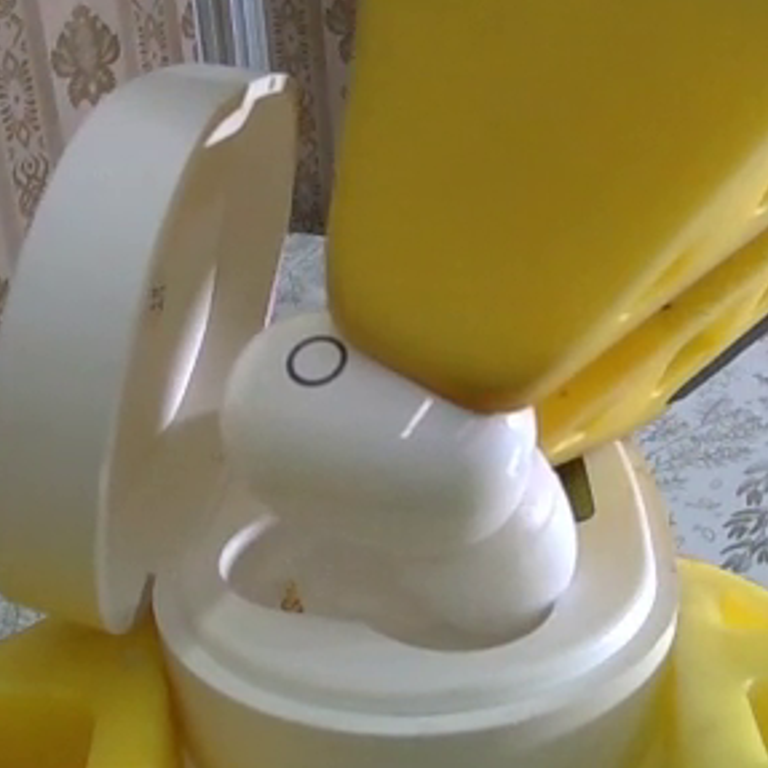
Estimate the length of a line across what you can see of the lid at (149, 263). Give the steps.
Real span ≈ 3.8 cm
Opposite edges: (49, 614), (205, 69)
Span in pixels = √((205 - 49)² + (614 - 69)²) = 567 px
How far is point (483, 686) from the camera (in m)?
0.063
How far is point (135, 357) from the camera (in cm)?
6.3
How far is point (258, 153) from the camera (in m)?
0.083
